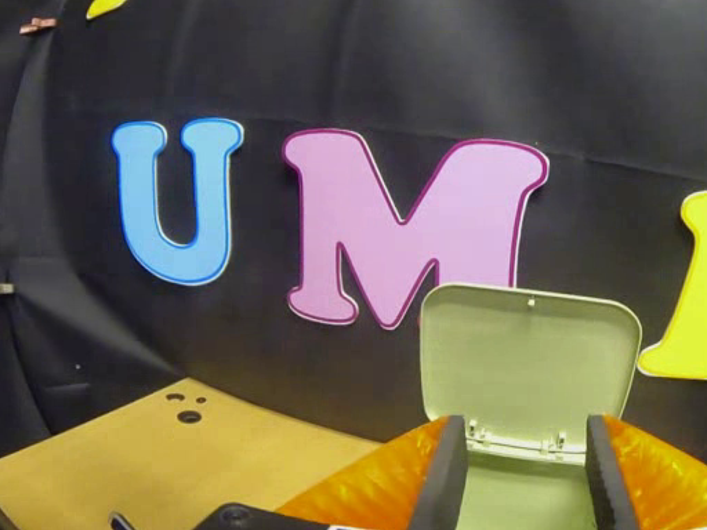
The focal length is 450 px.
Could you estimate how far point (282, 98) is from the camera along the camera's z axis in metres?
0.579

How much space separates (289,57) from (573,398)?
59.1 cm

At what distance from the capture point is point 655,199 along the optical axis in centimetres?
40.5

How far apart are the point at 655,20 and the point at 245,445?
39.11 inches

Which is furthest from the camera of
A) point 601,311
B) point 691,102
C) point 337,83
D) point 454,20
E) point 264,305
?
point 264,305

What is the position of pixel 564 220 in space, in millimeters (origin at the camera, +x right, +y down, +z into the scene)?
(239, -58, 461)

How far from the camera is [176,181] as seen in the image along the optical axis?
0.688 metres

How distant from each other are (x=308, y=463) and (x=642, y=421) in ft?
1.847

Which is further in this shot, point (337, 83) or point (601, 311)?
point (337, 83)

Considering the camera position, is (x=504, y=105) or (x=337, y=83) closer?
(x=504, y=105)

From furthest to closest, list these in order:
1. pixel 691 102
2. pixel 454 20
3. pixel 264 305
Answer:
pixel 264 305
pixel 454 20
pixel 691 102

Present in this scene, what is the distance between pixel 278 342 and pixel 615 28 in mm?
716

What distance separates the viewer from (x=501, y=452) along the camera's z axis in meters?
0.392

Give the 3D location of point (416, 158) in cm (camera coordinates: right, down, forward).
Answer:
(7.2, -14.5, 51.7)

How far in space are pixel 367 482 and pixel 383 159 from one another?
478mm

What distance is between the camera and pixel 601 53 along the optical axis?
38.7 centimetres

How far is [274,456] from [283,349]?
23.1 centimetres

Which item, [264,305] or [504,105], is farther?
[264,305]

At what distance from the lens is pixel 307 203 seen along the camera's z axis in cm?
59.9

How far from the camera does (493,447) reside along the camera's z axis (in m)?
0.398

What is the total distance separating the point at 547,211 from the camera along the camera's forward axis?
466mm

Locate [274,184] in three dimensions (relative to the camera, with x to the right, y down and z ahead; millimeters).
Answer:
(-119, -124, 619)

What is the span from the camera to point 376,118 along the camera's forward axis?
0.527 meters
